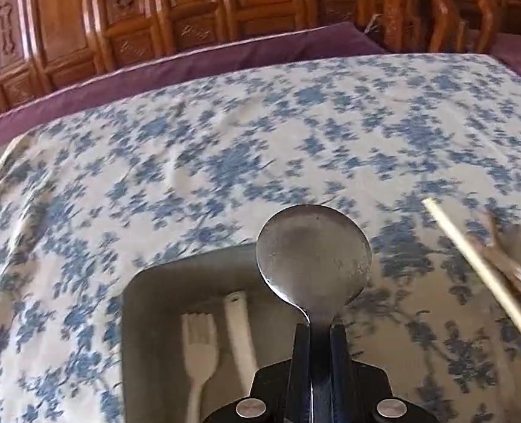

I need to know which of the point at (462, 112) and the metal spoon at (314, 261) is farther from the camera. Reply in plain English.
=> Between the point at (462, 112) and the metal spoon at (314, 261), the one lying at greater depth is the point at (462, 112).
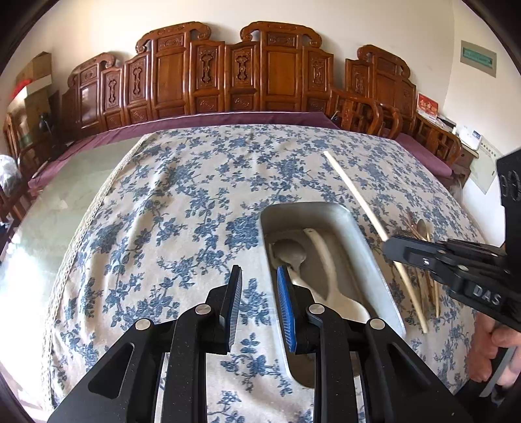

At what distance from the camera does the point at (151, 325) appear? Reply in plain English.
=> Measured from the camera, the point at (151, 325) is 6.5 centimeters away.
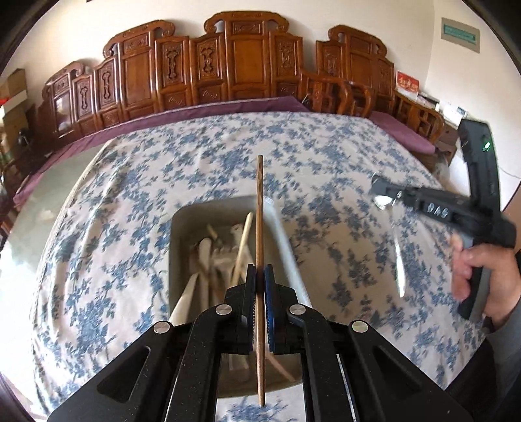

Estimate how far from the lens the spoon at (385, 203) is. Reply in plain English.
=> Measured from the camera, the spoon at (385, 203) is 20.5 centimeters away.
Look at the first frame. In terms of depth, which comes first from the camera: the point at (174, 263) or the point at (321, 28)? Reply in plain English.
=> For the point at (174, 263) versus the point at (321, 28), closer to the camera is the point at (174, 263).
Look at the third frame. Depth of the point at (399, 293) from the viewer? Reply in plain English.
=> The camera depth at the point at (399, 293) is 21.0 centimeters.
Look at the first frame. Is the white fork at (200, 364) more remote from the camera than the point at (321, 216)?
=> yes
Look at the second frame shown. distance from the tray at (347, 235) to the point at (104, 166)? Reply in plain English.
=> distance from the tray at (347, 235) to the point at (104, 166) is roughly 61.0 centimeters
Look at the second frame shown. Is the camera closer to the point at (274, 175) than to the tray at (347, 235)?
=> no
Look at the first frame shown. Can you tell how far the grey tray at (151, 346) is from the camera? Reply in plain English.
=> The grey tray at (151, 346) lies at roughly 24.5 centimeters from the camera.
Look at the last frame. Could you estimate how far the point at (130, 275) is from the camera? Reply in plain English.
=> The depth of the point at (130, 275) is 22.1 centimeters.
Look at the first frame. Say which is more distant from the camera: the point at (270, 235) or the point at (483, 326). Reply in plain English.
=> In terms of distance to the camera, between the point at (270, 235) and the point at (483, 326) the larger belongs to the point at (483, 326).
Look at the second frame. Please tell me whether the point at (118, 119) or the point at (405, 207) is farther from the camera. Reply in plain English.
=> Ranking the point at (118, 119) and the point at (405, 207) by depth, the farther comes out as the point at (118, 119).
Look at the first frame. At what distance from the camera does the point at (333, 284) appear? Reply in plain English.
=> The distance between the lens and the point at (333, 284) is 12.5 centimeters.
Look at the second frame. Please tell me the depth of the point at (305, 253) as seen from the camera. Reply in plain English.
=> The depth of the point at (305, 253) is 26.1 centimeters.
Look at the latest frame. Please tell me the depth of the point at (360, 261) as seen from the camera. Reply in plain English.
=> The range from the camera to the point at (360, 261) is 24.6 centimeters.
